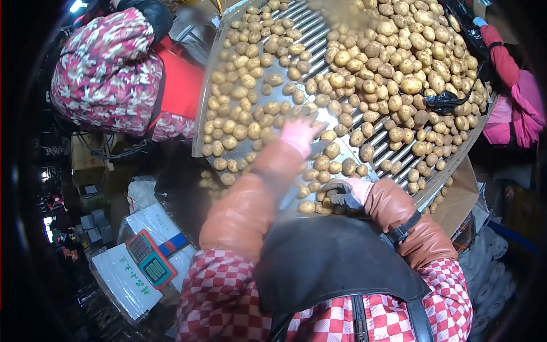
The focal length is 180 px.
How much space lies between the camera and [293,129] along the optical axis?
18.50 inches

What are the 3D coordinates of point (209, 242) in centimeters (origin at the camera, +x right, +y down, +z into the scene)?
(-12.2, 11.8, 25.4)

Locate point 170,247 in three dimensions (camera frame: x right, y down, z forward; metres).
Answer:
(-0.572, 0.386, 0.682)

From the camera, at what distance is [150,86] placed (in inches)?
13.15

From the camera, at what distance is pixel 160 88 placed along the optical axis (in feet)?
1.296

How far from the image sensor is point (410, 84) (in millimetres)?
359

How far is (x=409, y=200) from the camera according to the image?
31.9cm

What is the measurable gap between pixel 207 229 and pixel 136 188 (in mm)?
1099

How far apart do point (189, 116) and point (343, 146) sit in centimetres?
54.0

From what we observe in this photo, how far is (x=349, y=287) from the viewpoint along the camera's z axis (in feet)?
0.511

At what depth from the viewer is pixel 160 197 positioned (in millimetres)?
638

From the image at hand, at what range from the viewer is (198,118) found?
1.814ft

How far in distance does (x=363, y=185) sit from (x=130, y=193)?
144.5 centimetres

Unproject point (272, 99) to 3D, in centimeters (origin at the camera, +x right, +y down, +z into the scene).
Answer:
(-3.8, -23.5, 53.9)

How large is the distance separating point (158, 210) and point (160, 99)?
0.710 meters

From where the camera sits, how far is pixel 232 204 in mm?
301

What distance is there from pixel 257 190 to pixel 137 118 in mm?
409
